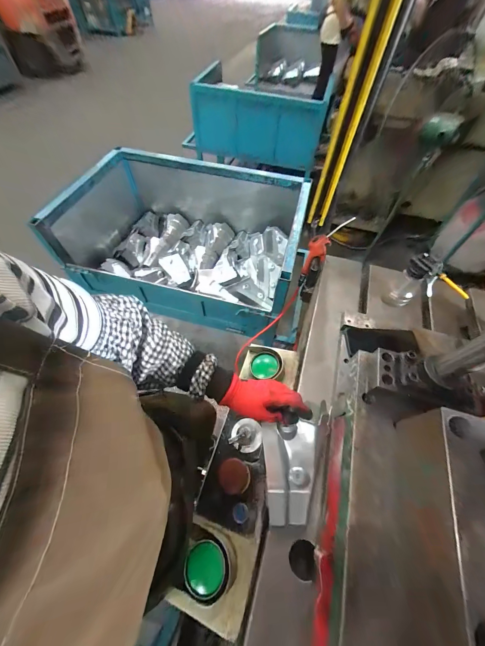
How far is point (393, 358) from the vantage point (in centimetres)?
40.7

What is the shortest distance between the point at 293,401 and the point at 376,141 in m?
2.478

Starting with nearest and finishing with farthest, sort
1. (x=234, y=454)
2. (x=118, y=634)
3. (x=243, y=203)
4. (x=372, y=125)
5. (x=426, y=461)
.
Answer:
(x=118, y=634)
(x=426, y=461)
(x=234, y=454)
(x=243, y=203)
(x=372, y=125)

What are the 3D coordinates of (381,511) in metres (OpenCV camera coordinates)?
(0.193, 0.262, 0.339)

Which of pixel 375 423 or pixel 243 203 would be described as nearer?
pixel 375 423

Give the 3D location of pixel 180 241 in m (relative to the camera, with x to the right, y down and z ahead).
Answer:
(-0.332, -0.438, 1.317)

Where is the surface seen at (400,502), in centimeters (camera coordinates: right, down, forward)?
(21.7, 24.7, 33.6)

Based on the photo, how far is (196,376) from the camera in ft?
1.306

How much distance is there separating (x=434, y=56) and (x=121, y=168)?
228.1 cm

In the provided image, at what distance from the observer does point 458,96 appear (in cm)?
164.8

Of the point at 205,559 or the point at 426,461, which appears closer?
the point at 426,461

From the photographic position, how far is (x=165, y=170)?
1.218 metres

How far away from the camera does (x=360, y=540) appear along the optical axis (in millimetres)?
325

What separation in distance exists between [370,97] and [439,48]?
78.17 inches

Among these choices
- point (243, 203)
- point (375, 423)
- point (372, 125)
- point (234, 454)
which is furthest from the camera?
point (372, 125)

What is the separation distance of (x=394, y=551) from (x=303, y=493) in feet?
0.478

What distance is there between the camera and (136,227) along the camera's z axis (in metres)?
1.334

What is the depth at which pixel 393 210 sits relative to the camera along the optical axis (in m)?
2.057

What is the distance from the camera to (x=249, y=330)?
1.117m

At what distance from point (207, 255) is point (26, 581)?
1.260 m

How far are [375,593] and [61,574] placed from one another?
340 mm

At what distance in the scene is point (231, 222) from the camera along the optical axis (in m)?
1.446

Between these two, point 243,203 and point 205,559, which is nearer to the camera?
point 205,559
